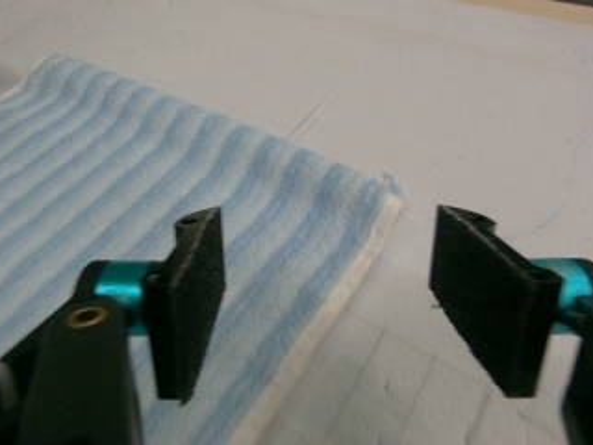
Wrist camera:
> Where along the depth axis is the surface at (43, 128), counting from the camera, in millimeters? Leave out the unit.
243
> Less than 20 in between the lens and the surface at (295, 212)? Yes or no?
Yes.
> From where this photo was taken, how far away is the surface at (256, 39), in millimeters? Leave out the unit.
289
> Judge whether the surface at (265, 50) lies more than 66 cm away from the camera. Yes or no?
No.
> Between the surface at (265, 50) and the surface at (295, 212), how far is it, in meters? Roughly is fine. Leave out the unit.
0.15
